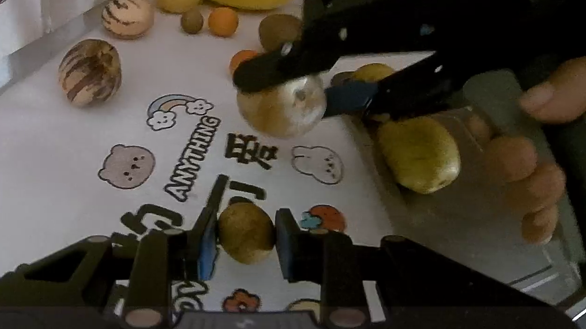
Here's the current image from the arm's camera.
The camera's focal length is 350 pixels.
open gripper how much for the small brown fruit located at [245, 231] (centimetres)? 2.4
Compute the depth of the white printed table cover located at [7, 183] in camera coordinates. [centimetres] 17.1
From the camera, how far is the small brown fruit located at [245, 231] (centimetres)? 12.4
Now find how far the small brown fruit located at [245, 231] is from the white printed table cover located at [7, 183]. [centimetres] 15.0
